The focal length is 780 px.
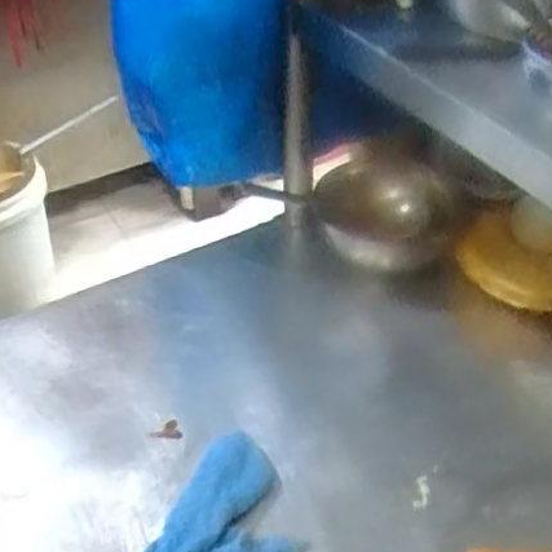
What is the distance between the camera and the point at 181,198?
2196 mm

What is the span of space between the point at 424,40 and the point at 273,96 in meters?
0.232

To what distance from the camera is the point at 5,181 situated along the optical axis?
5.736ft

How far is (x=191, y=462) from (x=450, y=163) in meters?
0.442

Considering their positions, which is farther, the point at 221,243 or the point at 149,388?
the point at 221,243

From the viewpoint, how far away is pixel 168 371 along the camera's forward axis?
826 mm

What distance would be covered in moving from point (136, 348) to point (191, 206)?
134.4cm

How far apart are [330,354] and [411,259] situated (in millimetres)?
149

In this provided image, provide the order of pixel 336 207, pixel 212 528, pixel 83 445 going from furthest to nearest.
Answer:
pixel 336 207, pixel 83 445, pixel 212 528

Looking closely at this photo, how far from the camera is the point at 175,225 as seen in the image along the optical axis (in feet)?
7.047

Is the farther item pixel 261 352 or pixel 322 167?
pixel 322 167

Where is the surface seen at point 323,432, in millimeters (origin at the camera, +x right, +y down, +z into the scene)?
(46, 149, 751)

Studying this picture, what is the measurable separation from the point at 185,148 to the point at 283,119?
128 millimetres

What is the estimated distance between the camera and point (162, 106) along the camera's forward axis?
0.867m

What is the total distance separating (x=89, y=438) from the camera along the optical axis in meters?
0.759

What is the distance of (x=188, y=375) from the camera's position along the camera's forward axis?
2.689 feet

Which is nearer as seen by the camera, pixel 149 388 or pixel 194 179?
pixel 149 388

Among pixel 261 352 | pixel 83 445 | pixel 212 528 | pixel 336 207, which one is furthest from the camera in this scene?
pixel 336 207

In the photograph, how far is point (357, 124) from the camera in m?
0.935

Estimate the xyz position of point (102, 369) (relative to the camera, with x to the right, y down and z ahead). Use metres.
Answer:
(-0.181, 0.097, 0.830)

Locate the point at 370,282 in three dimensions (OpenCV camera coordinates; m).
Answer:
(0.108, 0.007, 0.888)

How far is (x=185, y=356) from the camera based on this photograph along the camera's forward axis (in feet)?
2.750

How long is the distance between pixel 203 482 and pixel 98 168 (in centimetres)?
149.8
